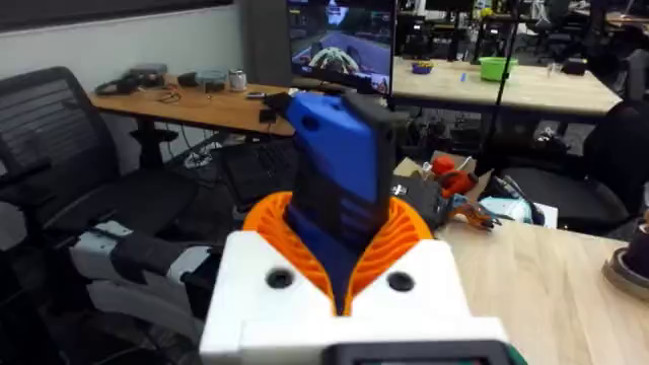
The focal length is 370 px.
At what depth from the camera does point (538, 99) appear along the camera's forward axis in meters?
2.082

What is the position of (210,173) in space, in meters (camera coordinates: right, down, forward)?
(-0.902, -0.023, 2.822)

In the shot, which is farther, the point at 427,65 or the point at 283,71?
the point at 283,71

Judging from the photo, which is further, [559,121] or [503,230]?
[559,121]

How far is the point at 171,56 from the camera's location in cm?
258.9

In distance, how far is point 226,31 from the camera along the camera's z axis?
312.0 centimetres

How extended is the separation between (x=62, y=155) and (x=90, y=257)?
4.748 feet

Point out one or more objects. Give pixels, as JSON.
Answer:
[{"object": "screwdriver", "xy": [340, 173]}]

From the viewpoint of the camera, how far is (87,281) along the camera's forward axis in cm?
49.4

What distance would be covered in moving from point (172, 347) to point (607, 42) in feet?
20.068

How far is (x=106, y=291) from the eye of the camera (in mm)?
491

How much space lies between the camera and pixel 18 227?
186.3 centimetres

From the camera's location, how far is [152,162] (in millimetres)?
1954

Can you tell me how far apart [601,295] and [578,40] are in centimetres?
611.4

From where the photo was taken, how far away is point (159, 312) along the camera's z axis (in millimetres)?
476

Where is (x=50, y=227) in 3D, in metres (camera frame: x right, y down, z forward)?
(-1.123, 0.205, 1.492)

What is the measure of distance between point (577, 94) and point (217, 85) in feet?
6.806

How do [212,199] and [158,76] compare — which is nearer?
[158,76]
